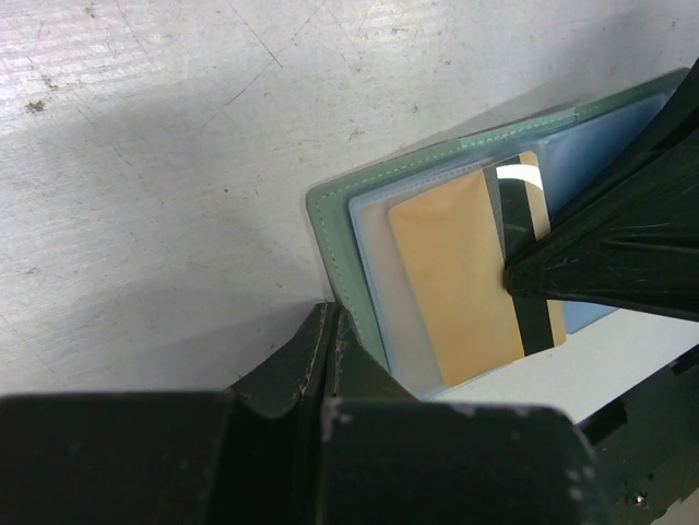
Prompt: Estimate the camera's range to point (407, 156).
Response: About 149 mm.

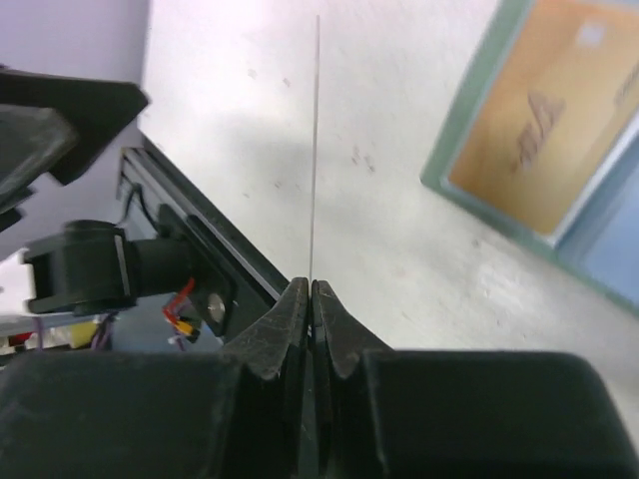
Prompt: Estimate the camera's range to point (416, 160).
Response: About 222 mm.

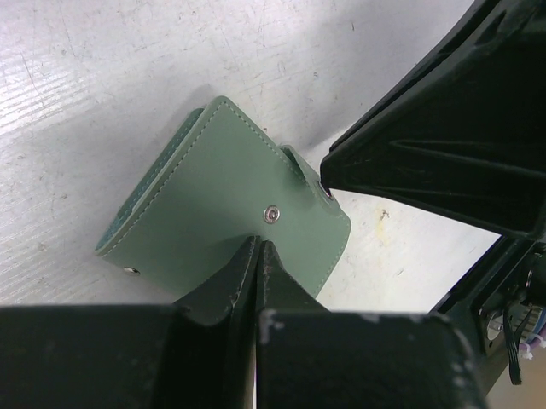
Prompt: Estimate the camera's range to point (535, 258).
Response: About 327 mm.

